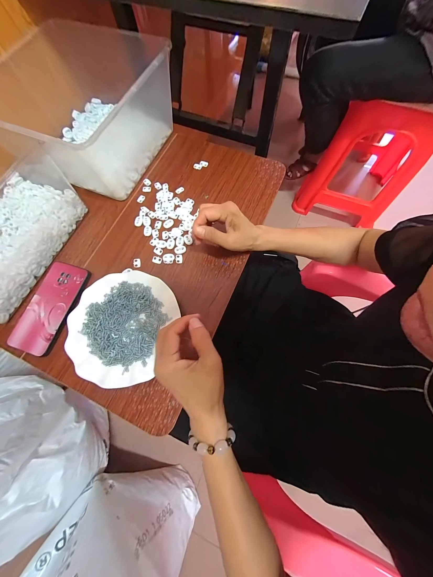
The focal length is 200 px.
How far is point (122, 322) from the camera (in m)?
0.331
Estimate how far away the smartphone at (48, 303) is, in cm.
36.5
